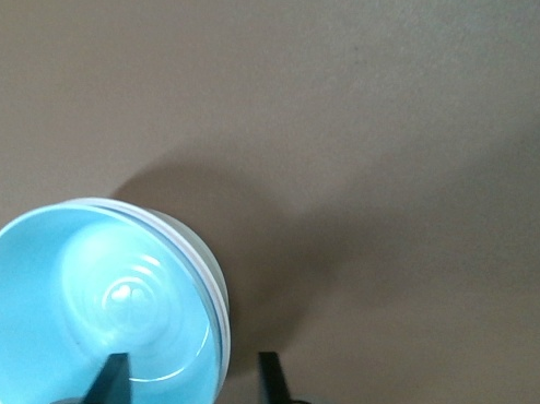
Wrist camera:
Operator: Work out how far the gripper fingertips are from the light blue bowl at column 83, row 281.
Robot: The gap between the jaw tips and the light blue bowl at column 83, row 281 is about 8.3 centimetres.
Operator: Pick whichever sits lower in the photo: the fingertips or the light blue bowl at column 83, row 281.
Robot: The fingertips are lower in the photo.
